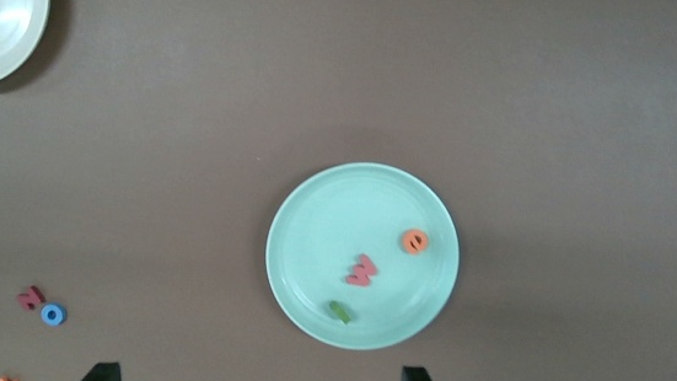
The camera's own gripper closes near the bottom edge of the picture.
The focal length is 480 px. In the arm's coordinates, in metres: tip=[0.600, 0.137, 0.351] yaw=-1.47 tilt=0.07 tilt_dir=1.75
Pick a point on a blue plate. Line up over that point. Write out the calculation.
Blue plate: pixel (352, 210)
Spot straight below the gripper: (305, 219)
Error right in the image ~ 0.049 m
Error up in the image ~ 0.009 m
Image right, in the arm's axes = (cos(yaw), sin(yaw)) = (cos(-1.47), sin(-1.47)) = (0.101, -0.995)
Image up, in the arm's axes = (-sin(yaw), cos(yaw)) = (0.995, 0.101)
Move = error right * image right + error up * image up = 0.049 * (0.101, -0.995) + 0.009 * (0.995, 0.101) = (0.014, -0.048) m
Goal = tip + move = (0.600, 0.137) + (0.014, -0.048) = (0.614, 0.089) m
Distance to move = sqrt(0.014**2 + (-0.048)**2) = 0.050 m
Lined up before moving (within 0.02 m)? 0.050 >= 0.02, so no
